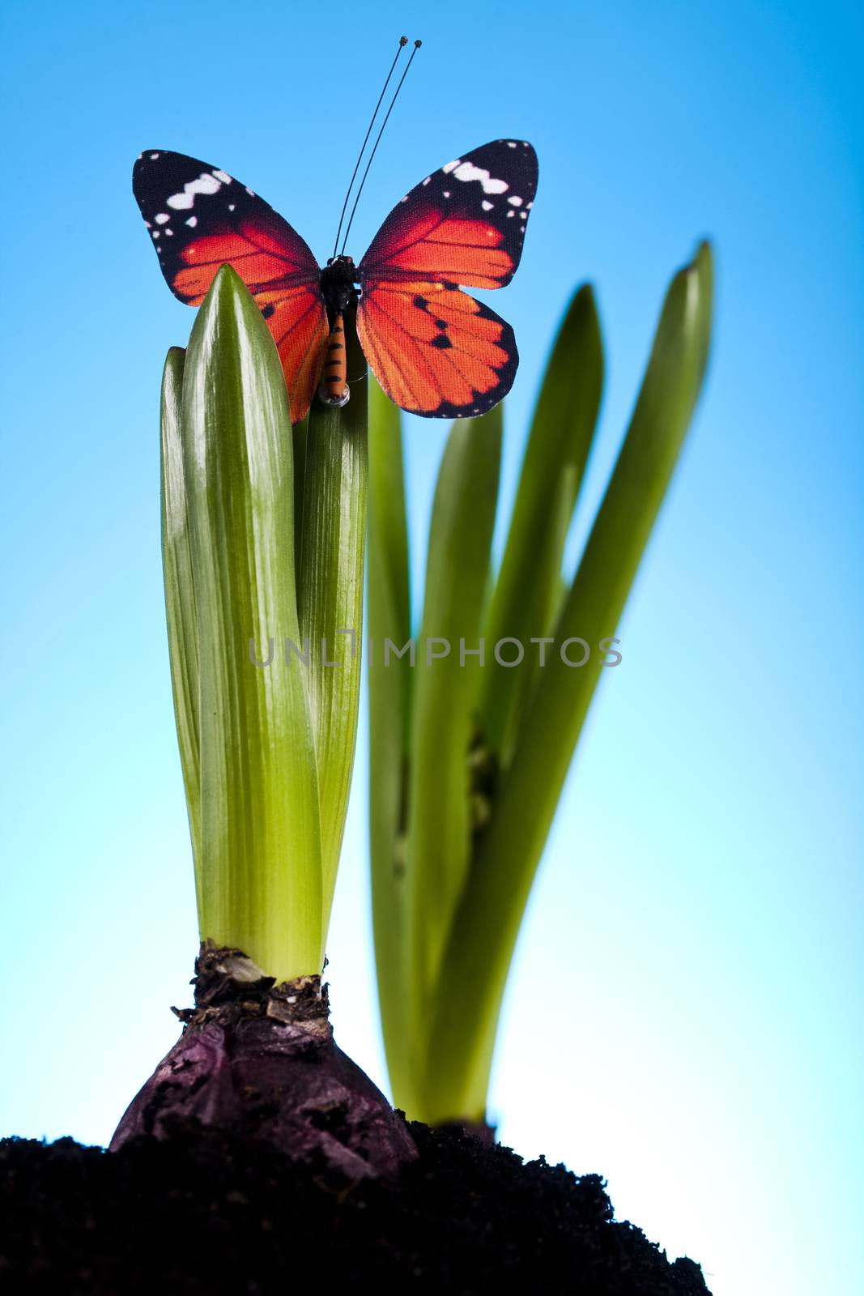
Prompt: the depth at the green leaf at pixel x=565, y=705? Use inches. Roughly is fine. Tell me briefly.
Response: Approximately 13in.

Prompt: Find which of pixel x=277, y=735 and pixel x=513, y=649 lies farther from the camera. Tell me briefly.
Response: Pixel x=513, y=649, I'd say.

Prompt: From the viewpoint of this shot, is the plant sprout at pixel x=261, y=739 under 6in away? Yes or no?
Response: No

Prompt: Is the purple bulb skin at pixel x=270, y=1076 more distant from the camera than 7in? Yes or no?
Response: Yes

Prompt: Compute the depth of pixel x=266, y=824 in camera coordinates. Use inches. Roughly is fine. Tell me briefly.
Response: Around 10in.

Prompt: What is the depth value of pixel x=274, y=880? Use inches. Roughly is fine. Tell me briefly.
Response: 10in, roughly.

